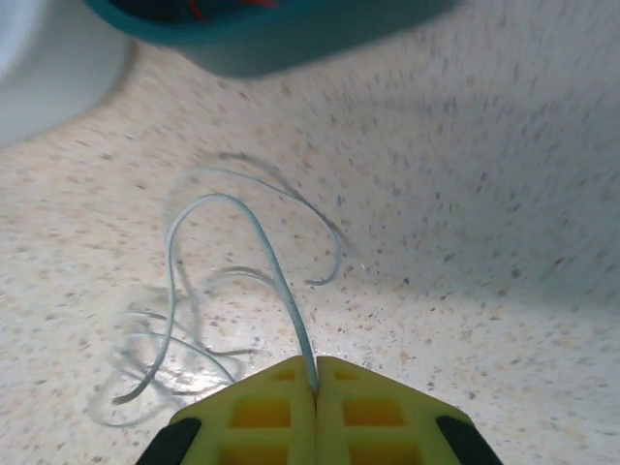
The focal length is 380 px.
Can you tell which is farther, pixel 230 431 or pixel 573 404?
pixel 573 404

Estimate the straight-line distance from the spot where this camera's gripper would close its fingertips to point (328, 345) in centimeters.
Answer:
8.5

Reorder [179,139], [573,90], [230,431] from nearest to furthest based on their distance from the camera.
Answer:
[230,431] < [573,90] < [179,139]

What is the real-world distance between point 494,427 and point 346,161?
13.5 centimetres

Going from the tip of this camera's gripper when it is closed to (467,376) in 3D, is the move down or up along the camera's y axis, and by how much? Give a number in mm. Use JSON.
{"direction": "down", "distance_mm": 27}

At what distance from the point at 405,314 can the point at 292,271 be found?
0.181 feet

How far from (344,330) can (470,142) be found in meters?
0.101

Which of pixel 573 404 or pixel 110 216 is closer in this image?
pixel 573 404

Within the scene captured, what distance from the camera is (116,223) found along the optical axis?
7.57 inches

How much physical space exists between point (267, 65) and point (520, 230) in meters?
0.128

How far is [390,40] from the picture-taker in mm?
169

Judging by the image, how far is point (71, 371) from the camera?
0.198 metres

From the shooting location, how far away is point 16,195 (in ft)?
0.660

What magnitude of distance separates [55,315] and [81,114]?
0.105 m

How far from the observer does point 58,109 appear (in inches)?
6.86

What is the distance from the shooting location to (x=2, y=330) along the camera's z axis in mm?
204

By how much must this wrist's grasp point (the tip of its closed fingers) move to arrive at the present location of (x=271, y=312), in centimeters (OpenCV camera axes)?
(-2.0, 0.1, 8.7)

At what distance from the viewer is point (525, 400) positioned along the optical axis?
163 millimetres

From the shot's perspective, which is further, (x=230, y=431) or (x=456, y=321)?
(x=456, y=321)

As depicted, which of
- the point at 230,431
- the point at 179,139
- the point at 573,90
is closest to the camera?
the point at 230,431

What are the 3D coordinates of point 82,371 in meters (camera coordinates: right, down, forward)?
(-0.120, 0.071, 0.196)

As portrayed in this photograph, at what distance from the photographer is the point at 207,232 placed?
0.185m

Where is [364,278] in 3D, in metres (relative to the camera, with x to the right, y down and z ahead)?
(0.024, 0.019, 0.173)

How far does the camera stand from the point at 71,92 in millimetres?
165

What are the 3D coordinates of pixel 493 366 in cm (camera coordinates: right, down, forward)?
(8.0, 5.7, 16.5)

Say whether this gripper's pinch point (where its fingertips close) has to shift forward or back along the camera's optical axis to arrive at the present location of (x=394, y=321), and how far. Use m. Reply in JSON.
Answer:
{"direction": "forward", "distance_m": 0.078}

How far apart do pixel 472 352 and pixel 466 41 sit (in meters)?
0.137
